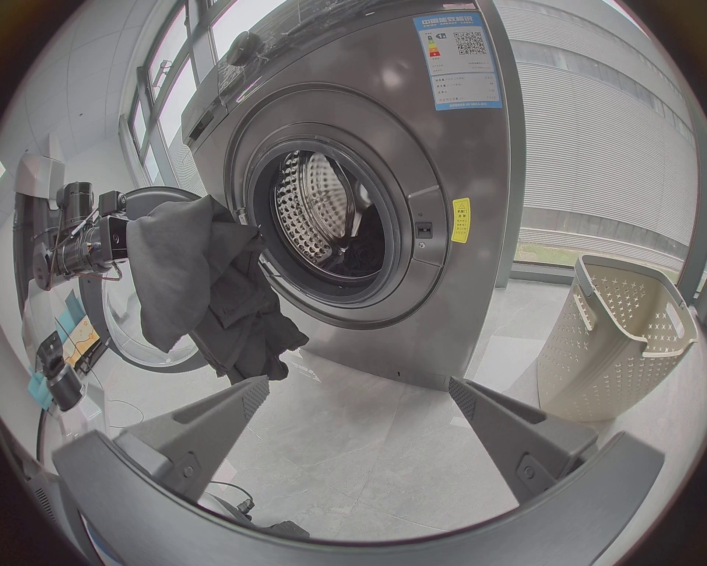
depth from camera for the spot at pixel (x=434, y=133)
154 mm
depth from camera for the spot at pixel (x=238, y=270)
249 mm
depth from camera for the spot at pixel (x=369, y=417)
462 mm
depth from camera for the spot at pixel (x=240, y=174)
305 mm
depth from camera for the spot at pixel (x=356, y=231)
604 mm
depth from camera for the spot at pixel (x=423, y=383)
461 mm
